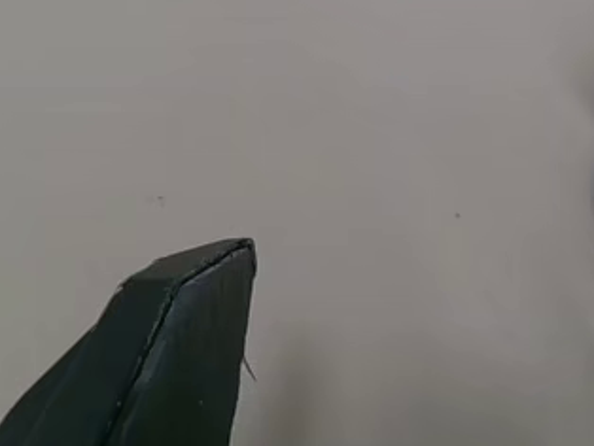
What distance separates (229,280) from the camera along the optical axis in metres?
0.10

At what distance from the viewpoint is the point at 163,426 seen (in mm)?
73

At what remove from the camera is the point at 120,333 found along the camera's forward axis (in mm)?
76

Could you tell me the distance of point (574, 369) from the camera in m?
0.17

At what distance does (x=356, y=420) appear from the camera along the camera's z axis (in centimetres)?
15.5

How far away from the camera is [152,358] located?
73mm

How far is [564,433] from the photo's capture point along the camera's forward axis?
0.526 ft

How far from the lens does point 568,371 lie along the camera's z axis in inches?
6.77
